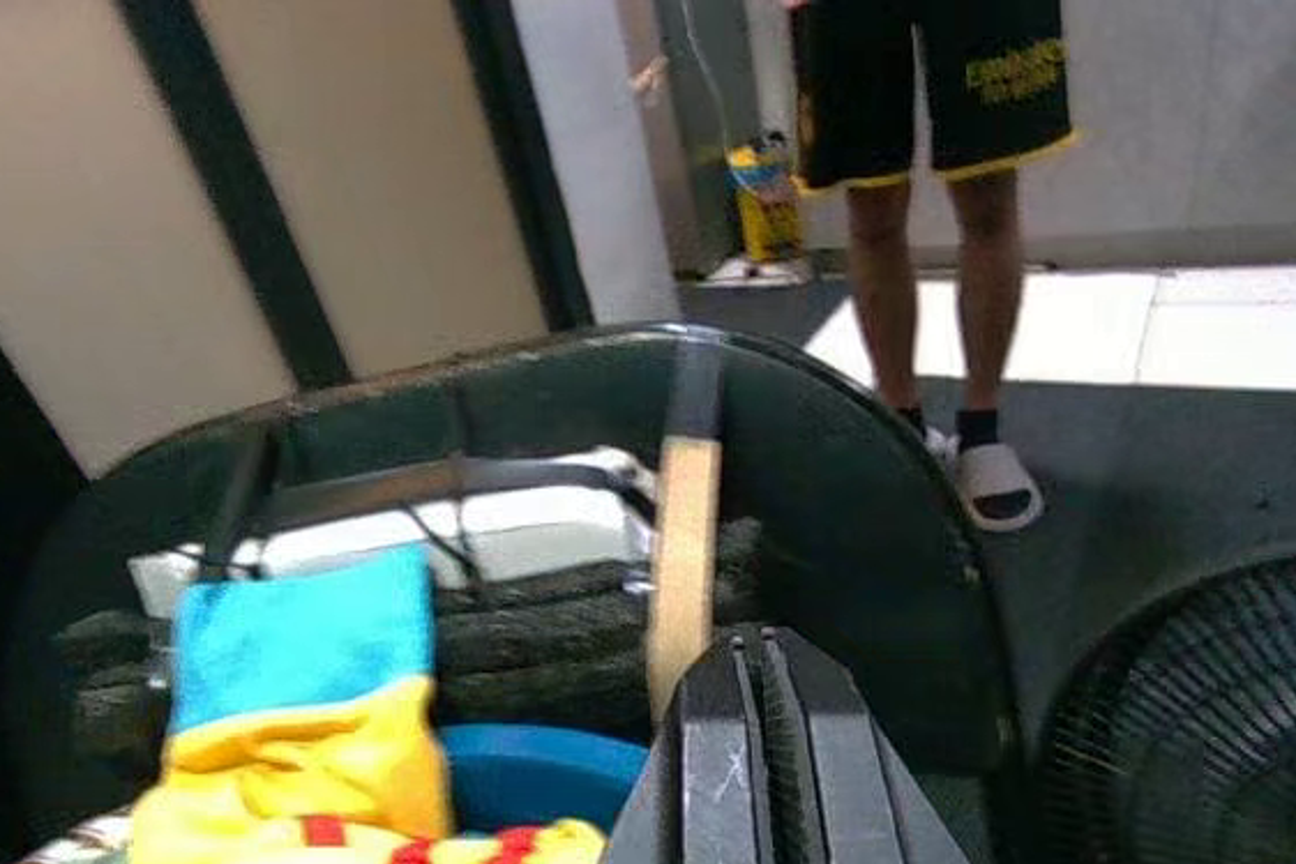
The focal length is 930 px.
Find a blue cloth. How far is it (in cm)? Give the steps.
Position in the image: (252, 639)
Edge pixels: (177, 660), (429, 614)
Apparent size = sqrt((429 - 177)**2 + (660 - 614)**2) = 256 px
Real size ~ 8.6 cm
Distance = focal length * real size / apparent size = 930 * 8.6 / 256 = 31.2 cm
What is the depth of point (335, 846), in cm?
22.9
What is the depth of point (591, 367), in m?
0.359
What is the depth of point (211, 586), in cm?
32.2
